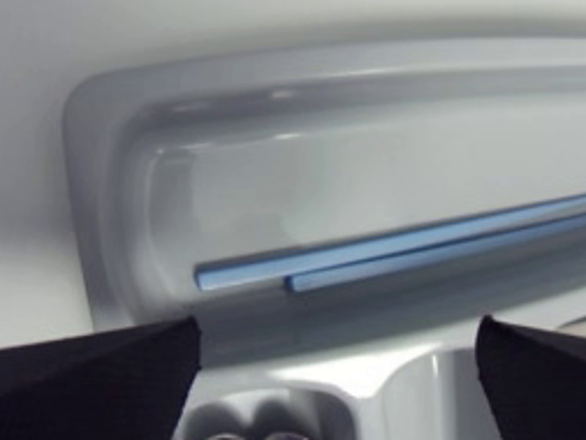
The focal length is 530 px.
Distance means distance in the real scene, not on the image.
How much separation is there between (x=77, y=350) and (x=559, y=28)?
0.22 m

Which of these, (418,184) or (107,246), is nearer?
(107,246)

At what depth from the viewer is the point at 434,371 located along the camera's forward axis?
0.592ft

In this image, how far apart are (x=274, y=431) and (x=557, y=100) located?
0.17 metres

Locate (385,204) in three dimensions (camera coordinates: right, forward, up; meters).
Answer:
(0.033, 0.184, 0.005)

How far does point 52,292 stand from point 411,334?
0.12 metres

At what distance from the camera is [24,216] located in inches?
6.18

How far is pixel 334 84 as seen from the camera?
0.14 m

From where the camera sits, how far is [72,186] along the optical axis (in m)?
0.13

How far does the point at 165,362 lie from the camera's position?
9.6 cm

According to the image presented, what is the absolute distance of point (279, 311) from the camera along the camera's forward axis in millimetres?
173

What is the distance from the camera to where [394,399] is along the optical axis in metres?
0.18

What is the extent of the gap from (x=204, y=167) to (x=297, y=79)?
0.160ft

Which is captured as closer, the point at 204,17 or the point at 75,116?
the point at 75,116

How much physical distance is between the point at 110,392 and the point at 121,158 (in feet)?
0.27

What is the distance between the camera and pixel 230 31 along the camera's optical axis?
169 mm

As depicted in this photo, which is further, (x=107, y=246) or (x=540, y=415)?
(x=107, y=246)

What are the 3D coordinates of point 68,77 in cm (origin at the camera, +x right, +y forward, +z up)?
(-7.4, 15.7, 4.5)

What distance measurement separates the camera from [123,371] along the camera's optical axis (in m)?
0.08

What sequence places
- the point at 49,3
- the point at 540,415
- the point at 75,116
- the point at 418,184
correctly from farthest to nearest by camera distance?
the point at 418,184 → the point at 49,3 → the point at 75,116 → the point at 540,415

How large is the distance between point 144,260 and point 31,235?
0.130ft

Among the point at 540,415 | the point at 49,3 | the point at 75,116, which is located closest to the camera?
the point at 540,415

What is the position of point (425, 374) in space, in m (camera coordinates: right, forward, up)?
(0.047, 0.180, -0.056)
